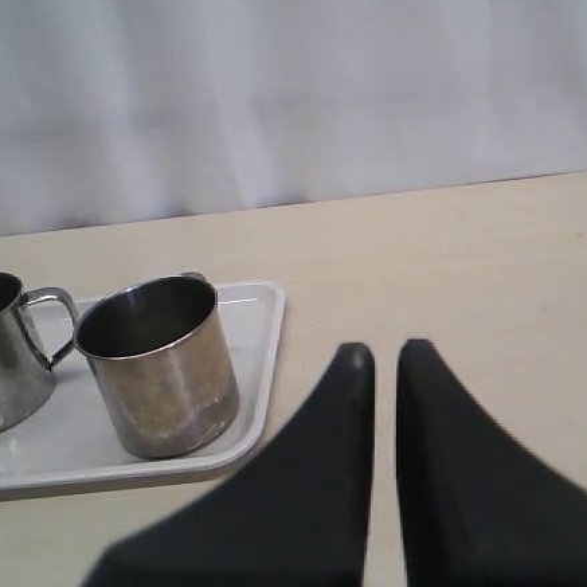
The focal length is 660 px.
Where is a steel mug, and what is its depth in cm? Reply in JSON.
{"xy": [163, 352], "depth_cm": 38.0}
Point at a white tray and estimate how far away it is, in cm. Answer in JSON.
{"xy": [66, 445], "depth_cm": 43.4}
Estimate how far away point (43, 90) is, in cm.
67.6
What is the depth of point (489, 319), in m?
0.509
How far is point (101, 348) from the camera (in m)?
0.415
